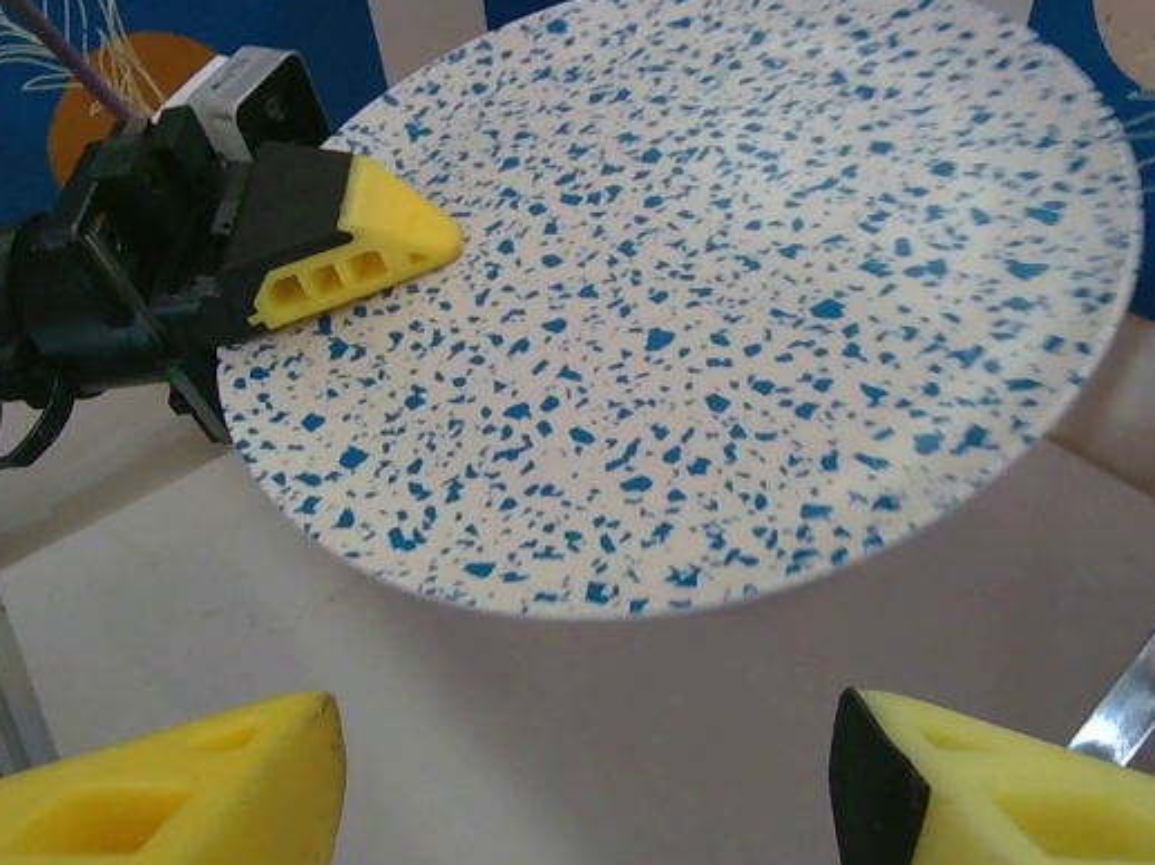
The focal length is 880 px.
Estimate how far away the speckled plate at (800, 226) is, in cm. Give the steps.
Physical span ~ 23.7 cm
Opposite edges: (230, 416), (1136, 172)
Span in the image = sqrt((1136 - 230)**2 + (416 - 172)**2) = 938 px
Distance from the camera = focal length * physical span / span in the image = 880 * 23.7 / 938 = 22.2 cm
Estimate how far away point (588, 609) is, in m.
0.17
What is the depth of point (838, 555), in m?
0.17
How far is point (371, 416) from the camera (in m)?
0.23
